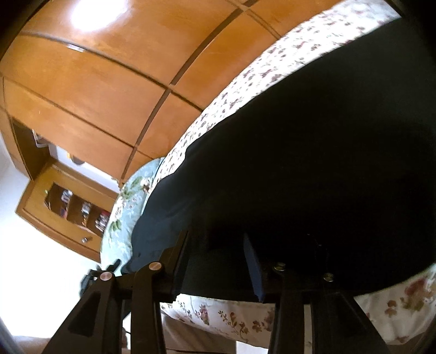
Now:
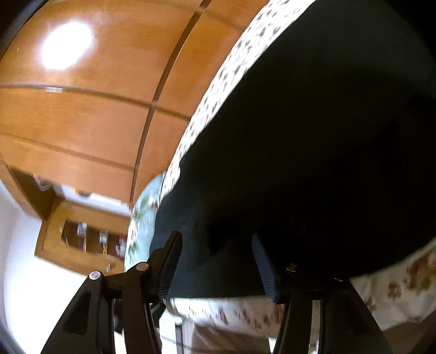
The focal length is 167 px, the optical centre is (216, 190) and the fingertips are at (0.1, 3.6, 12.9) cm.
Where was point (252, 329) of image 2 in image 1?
[236, 333]
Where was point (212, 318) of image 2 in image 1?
[191, 314]
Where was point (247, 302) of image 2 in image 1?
[237, 305]
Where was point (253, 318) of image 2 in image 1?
[241, 322]
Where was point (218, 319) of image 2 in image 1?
[197, 316]
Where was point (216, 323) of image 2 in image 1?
[193, 320]
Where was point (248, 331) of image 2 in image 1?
[228, 335]
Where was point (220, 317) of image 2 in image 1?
[200, 315]
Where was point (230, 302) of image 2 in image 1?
[217, 302]
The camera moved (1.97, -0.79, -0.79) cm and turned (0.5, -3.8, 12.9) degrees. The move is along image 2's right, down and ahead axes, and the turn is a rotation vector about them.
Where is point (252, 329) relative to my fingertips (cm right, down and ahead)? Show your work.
Match in image 1: (236, 333)
Lens distortion: too large to triangulate
Depth ≈ 11.1 cm
Right of the camera ≈ 3.3 cm
Down from the camera ≈ 12.8 cm
From the fingertips = (right, down, depth) - fingertips = (3.3, 12.8, 11.1) - (0.1, 3.6, 12.9) = (3.2, 9.2, -1.8) cm
If I closed now, would that point be between the fingertips? no
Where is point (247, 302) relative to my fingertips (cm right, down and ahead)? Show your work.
Match in image 1: (237, 305)
Lens distortion: too large to triangulate
Depth ≈ 12.1 cm
Right of the camera ≈ 2.7 cm
Down from the camera ≈ 9.9 cm
From the fingertips = (right, down, depth) - fingertips = (2.7, 9.9, 12.1) - (0.1, 3.6, 12.9) = (2.6, 6.3, -0.8) cm
If I closed now, would that point be between the fingertips? no
